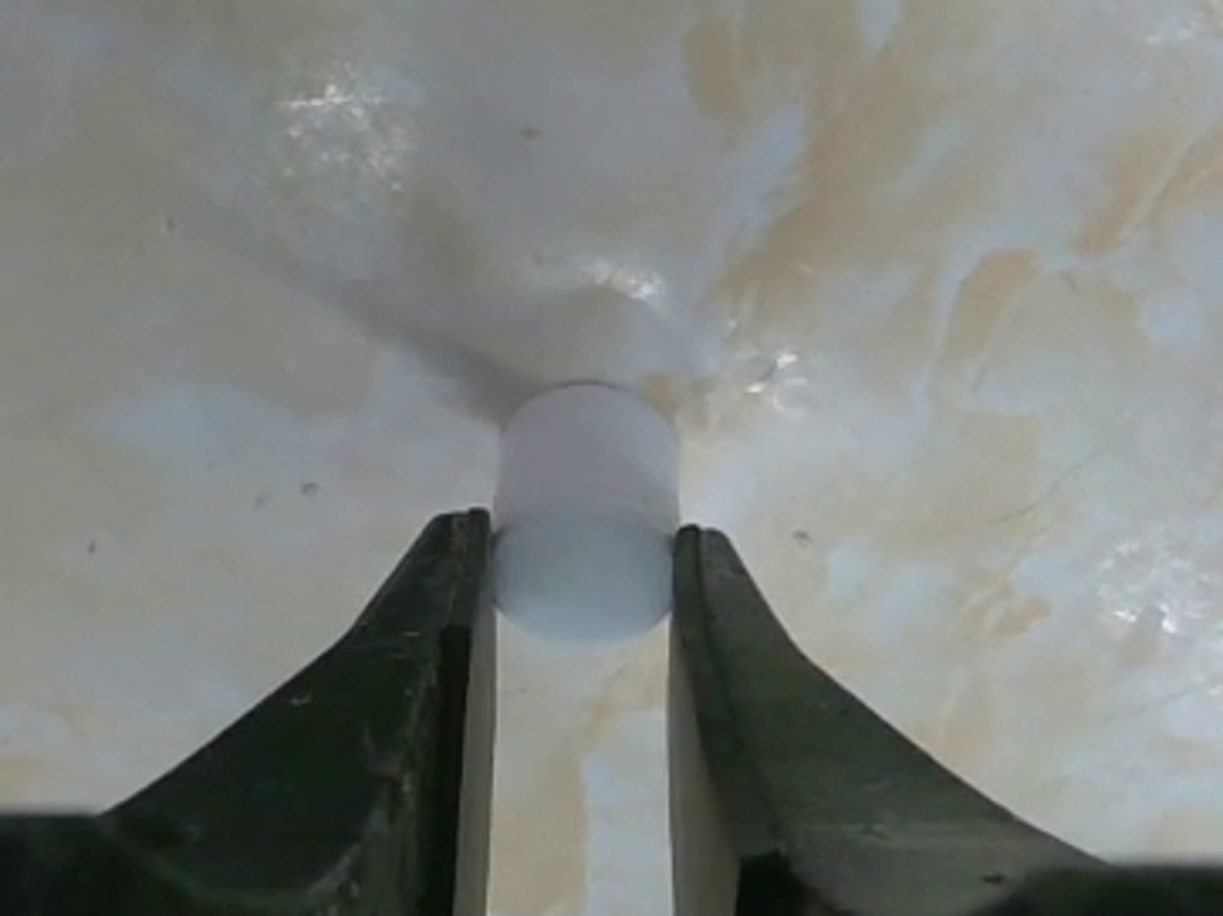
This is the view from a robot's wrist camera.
In reality, the small white cylinder near x=589, y=515 is 18 millimeters wide.
From the viewpoint of this photo, the small white cylinder near x=589, y=515 is 142 millimeters away.
